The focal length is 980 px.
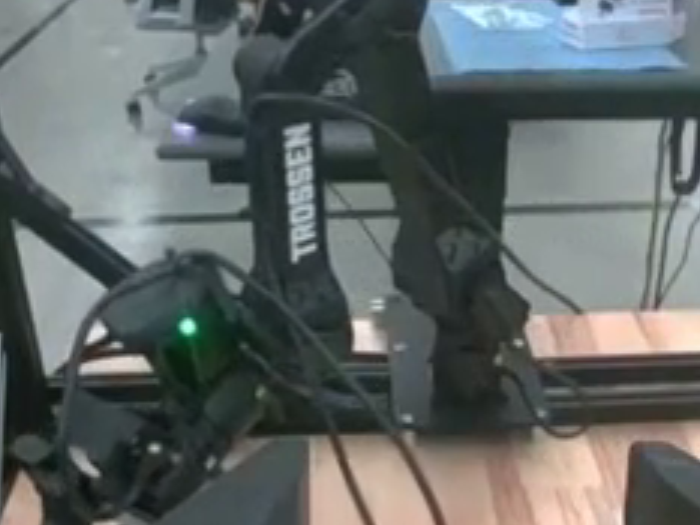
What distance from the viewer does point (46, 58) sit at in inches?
192.54

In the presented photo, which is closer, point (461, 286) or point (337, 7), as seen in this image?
point (337, 7)

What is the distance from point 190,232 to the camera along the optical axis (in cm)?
316.4

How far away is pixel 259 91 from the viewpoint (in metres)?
0.593

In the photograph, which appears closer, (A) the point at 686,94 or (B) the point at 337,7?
(B) the point at 337,7

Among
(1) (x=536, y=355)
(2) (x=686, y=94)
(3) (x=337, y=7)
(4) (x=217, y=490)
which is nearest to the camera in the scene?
(4) (x=217, y=490)

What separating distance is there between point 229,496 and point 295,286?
561 mm

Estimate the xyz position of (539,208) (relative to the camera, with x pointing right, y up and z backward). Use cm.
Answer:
(63.1, 17.7, -324.6)

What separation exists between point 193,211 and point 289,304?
2702 mm

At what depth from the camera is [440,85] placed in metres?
1.184

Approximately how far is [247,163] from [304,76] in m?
0.068

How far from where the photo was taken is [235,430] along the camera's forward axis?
2.107ft

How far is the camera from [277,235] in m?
0.634

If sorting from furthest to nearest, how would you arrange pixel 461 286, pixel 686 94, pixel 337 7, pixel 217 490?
pixel 686 94
pixel 461 286
pixel 337 7
pixel 217 490

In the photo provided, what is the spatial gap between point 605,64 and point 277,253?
70.7 cm

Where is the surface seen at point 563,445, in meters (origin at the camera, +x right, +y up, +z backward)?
(0.172, -0.148, -0.774)

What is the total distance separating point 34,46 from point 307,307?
4.839 meters

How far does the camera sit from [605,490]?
724 millimetres

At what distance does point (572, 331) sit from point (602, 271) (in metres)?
1.998

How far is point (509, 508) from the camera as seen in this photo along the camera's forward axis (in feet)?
2.331

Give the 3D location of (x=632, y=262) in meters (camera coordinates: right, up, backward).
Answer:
(0.838, -0.002, -2.874)

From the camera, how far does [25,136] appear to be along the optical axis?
3995 mm

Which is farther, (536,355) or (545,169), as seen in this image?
(545,169)
